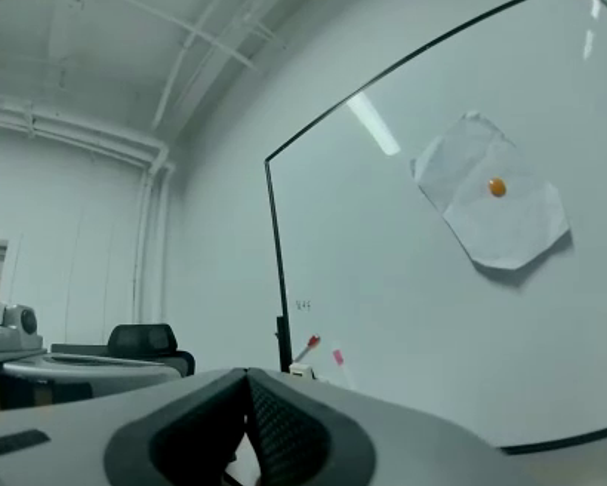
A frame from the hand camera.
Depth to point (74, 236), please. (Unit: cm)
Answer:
Around 124.8 cm.
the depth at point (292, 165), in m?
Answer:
The depth is 0.728 m.
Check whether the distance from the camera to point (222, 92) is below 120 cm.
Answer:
no
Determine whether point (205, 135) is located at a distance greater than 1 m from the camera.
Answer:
yes
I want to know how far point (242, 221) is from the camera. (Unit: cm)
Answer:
The depth is 140.7 cm.
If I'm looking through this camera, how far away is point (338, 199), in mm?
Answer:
Around 600 mm.
